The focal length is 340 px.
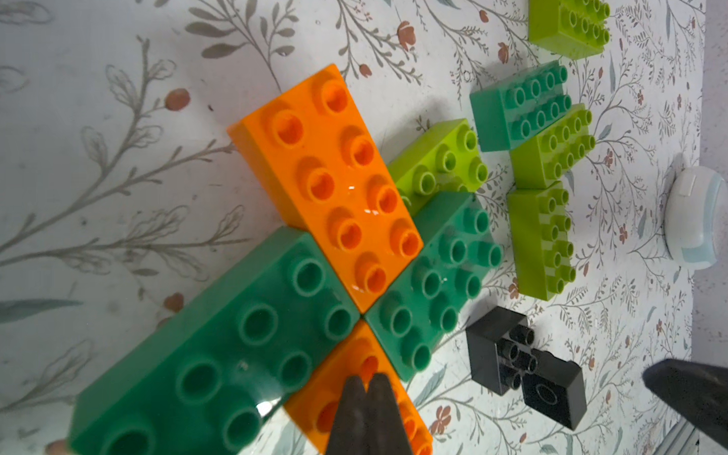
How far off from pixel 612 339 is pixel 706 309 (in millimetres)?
359

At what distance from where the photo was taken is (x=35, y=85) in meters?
0.086

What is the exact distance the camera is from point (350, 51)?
5.27 inches

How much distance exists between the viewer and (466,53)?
0.562ft

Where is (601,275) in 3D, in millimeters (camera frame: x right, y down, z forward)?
(202, 37, 288)

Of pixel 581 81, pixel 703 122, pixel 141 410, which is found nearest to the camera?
pixel 141 410

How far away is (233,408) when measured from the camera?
0.267ft

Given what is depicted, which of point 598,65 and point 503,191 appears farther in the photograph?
point 598,65

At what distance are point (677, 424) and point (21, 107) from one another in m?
0.670

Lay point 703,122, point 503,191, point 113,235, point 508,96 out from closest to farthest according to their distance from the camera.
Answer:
point 113,235 → point 508,96 → point 503,191 → point 703,122

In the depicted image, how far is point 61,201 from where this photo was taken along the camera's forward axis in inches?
3.63

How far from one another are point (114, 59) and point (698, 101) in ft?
2.032

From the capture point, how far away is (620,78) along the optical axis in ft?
0.939

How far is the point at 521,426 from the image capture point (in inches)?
9.23

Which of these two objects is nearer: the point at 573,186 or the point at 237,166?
the point at 237,166

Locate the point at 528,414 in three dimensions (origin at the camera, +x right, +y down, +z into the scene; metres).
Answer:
(0.111, 0.117, 0.237)

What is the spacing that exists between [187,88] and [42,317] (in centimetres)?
7.0

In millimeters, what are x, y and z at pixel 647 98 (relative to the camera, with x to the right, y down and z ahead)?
(284, -121, 325)

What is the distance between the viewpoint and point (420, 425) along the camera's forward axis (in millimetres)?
131

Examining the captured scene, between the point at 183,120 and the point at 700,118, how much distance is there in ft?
2.014

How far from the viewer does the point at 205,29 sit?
10.5 cm

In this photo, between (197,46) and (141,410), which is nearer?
(141,410)

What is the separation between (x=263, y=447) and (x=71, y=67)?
12.8 cm
